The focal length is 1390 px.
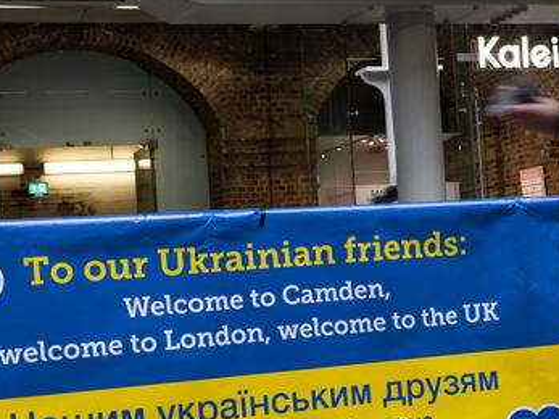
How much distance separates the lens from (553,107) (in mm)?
3278

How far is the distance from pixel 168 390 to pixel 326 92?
902 centimetres

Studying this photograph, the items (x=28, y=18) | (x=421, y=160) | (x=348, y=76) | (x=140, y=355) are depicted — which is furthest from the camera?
(x=28, y=18)

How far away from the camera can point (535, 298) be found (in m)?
4.85

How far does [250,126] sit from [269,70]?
2.74ft

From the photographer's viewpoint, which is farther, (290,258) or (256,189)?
(256,189)

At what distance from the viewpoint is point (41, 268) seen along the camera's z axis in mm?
4425

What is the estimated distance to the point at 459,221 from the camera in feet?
15.8

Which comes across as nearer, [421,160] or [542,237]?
[542,237]

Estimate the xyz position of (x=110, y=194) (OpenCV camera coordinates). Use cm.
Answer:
(-233, -21, 1961)

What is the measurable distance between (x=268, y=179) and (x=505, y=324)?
14303 mm

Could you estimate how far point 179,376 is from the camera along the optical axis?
14.7 ft

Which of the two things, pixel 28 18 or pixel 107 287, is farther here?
pixel 28 18

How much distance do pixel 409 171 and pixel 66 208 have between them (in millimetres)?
10727

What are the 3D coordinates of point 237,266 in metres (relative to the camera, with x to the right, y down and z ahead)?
(-0.13, 0.19, 4.56)

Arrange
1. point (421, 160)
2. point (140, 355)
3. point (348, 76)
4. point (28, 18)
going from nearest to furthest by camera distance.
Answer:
1. point (140, 355)
2. point (421, 160)
3. point (348, 76)
4. point (28, 18)

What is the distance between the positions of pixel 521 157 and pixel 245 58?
862 cm

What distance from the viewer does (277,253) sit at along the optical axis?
460cm

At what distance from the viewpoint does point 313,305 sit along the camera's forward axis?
4.61 m

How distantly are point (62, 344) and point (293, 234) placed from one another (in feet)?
2.68

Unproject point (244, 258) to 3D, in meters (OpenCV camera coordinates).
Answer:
(-0.11, 0.16, 4.57)

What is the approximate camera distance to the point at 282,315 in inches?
180

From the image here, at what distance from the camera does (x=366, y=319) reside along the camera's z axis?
464 centimetres
